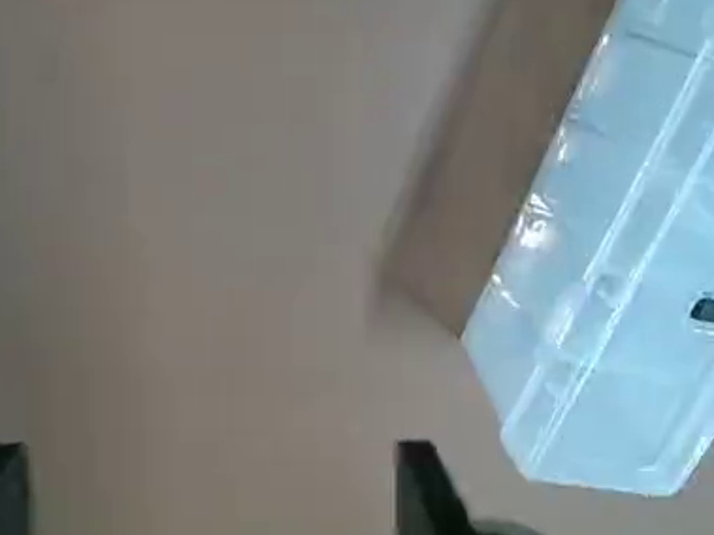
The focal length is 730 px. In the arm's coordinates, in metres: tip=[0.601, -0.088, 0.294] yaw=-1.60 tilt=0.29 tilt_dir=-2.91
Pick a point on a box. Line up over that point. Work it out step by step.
Box: pixel (679, 291)
Going straight down, the gripper lands at: (206, 99)
Gap right in the image ≈ 0.256 m
Gap up in the image ≈ -0.091 m
Image right, in the arm's axes = (cos(yaw), sin(yaw)) = (cos(-1.60), sin(-1.60)) = (-0.029, -1.000)
Image up, in the arm's axes = (-sin(yaw), cos(yaw)) = (1.000, -0.029)
Move = gap right * image right + gap up * image up = 0.256 * (-0.029, -1.000) + (-0.091) * (1.000, -0.029) = (-0.098, -0.253) m
New position = tip + move = (0.601, -0.088) + (-0.098, -0.253) = (0.503, -0.341) m
Distance to move = sqrt((-0.098)^2 + (-0.253)^2) = 0.271 m
Lined up before moving (within 0.02 m)? 0.271 >= 0.02, so no
